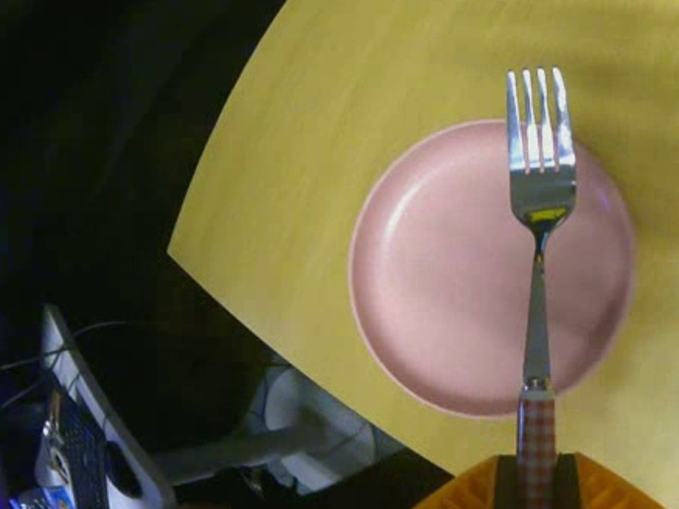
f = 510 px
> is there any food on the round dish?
no, there's no food on it.
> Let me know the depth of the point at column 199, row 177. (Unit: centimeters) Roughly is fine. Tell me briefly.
60 cm, roughly.
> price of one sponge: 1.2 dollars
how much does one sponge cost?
one sponge costs 1.2 dollars.
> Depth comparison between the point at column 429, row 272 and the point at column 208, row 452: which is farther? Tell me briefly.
Looks like the point at column 208, row 452.
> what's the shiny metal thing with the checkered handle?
a fork
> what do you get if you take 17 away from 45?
45 minus 17 is 28.
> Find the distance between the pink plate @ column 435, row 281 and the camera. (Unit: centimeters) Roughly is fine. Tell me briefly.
About 36 cm from the camera.
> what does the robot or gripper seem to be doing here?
moving a fork over a plate
